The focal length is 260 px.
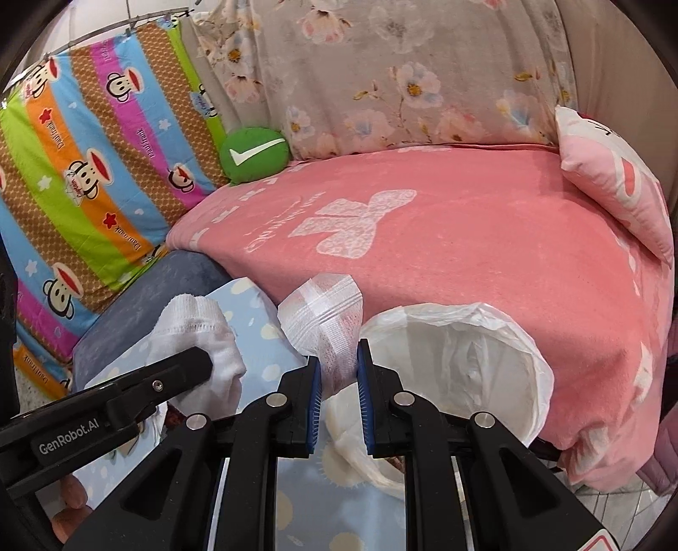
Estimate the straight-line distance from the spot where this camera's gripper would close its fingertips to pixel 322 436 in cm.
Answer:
19.6

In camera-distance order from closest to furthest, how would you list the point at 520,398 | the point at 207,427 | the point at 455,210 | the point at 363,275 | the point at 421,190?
1. the point at 207,427
2. the point at 520,398
3. the point at 363,275
4. the point at 455,210
5. the point at 421,190

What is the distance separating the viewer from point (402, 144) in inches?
34.78

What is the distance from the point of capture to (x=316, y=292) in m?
0.121

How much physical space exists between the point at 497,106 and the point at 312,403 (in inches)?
35.59

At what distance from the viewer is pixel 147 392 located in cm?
8.3

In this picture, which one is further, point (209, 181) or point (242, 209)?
point (209, 181)

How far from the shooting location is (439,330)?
1.115 feet

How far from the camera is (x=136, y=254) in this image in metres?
0.878

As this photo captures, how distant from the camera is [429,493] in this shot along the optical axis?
1.66 inches

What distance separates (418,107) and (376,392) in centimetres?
93.9

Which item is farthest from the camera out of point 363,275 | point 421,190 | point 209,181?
point 209,181

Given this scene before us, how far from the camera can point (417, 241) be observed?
1.416ft

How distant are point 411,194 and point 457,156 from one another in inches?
11.58

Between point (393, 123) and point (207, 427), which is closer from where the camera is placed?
point (207, 427)

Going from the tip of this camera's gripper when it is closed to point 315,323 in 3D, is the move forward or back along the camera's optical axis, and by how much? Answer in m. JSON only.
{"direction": "back", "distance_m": 0.019}

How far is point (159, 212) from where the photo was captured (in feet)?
3.043

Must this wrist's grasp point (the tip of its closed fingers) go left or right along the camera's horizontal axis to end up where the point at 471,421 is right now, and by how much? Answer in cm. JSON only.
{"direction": "right", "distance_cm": 3.9}

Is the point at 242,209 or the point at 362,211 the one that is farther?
the point at 242,209

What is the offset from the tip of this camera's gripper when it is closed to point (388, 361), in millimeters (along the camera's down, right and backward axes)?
(80, 72, -256)

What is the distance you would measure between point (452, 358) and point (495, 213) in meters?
0.278

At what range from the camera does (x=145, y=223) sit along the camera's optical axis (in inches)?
34.73

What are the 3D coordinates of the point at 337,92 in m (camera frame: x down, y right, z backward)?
(-0.737, -0.012, -0.811)

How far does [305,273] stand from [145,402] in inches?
16.11

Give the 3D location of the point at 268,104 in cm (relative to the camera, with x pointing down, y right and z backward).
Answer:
(-86.7, -34.9, -101.2)

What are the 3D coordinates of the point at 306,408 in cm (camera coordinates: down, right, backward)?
(3.9, -1.1, -7.6)

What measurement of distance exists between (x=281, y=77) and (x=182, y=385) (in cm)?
120.2
